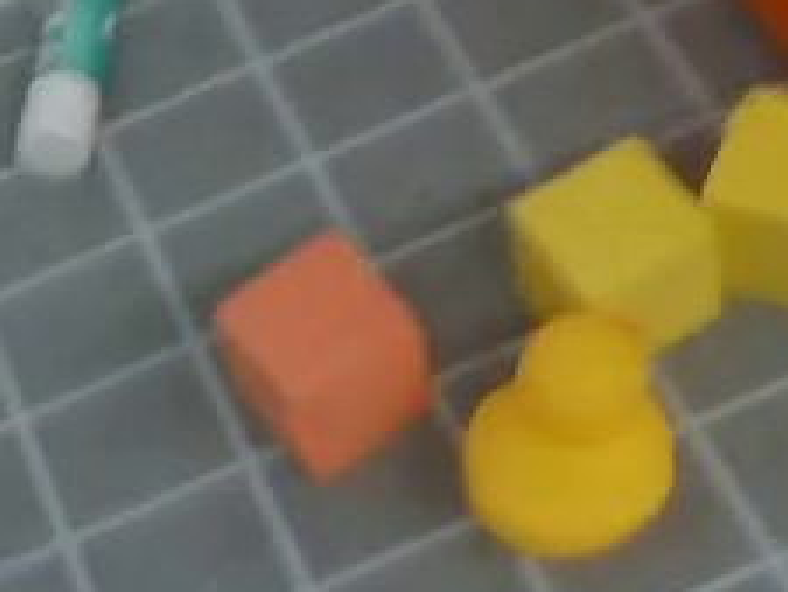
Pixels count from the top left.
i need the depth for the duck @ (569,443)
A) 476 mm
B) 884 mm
A
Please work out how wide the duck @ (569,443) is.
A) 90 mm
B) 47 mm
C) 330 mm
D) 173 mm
B
